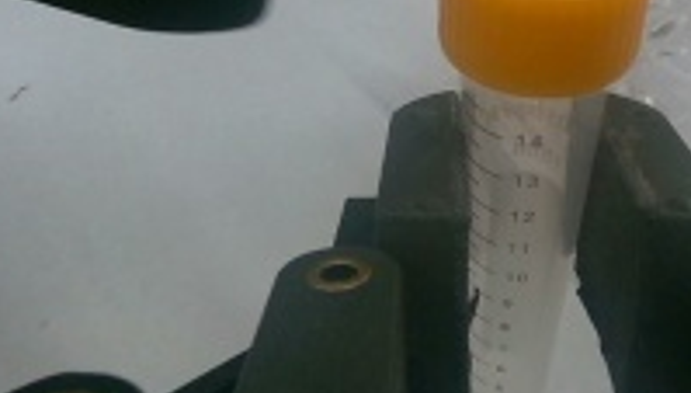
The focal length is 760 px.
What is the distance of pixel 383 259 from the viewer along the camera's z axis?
2.88 inches

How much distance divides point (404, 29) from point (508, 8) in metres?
0.232

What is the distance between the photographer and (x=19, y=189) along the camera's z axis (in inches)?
10.10

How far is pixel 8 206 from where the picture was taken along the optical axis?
9.91 inches

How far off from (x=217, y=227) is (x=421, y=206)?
0.167m

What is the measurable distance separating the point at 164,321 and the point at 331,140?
0.077m

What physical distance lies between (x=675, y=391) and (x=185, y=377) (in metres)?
0.148

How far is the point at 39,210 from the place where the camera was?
0.249 m

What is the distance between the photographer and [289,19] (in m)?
0.299

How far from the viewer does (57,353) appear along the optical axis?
0.701 ft

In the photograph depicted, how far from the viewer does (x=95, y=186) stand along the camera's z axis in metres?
0.253

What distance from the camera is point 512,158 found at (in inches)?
2.95

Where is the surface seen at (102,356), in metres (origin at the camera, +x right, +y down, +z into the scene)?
(-0.062, 0.041, 0.210)

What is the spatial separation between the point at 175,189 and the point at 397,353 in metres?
0.194

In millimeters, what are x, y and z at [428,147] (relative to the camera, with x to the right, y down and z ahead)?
(9, -5, 83)

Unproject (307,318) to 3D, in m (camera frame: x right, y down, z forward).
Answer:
(-0.003, 0.010, 0.066)

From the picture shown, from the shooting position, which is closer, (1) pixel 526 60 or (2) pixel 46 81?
(1) pixel 526 60

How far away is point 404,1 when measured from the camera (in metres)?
0.299

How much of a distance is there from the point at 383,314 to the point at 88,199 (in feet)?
0.657

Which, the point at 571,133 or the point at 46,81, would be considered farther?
the point at 46,81
